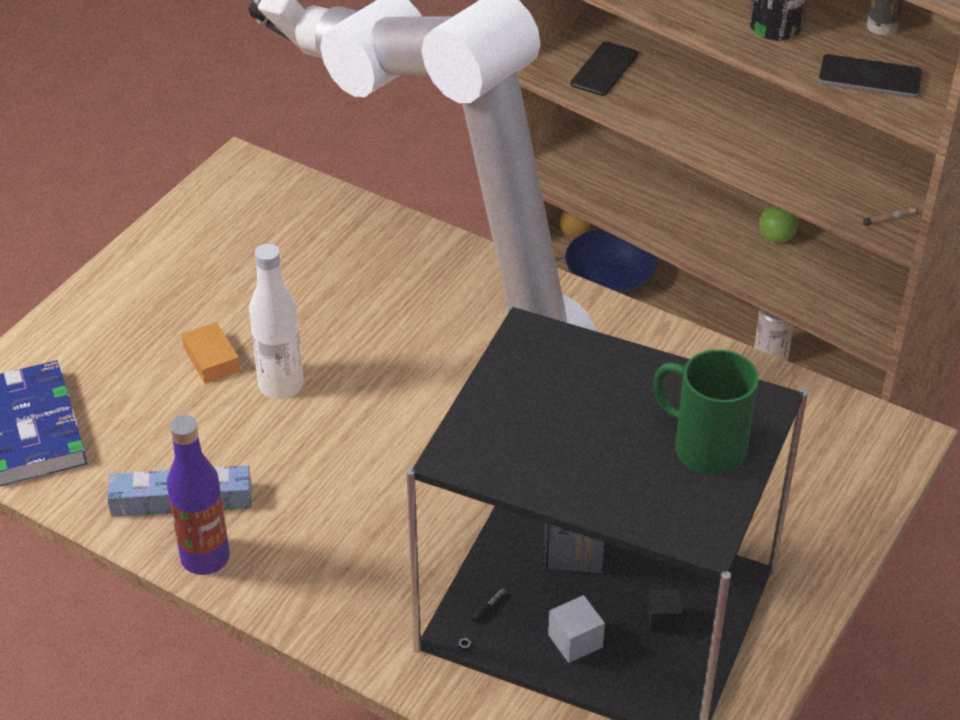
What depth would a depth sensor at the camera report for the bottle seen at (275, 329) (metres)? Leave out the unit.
2.29
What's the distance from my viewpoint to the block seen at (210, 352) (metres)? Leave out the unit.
2.41
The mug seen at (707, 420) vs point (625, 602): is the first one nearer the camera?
Yes.
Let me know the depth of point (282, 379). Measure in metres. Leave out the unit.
2.36
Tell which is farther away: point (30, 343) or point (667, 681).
point (30, 343)
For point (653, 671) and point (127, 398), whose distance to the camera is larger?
point (127, 398)
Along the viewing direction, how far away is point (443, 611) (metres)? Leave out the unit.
2.12
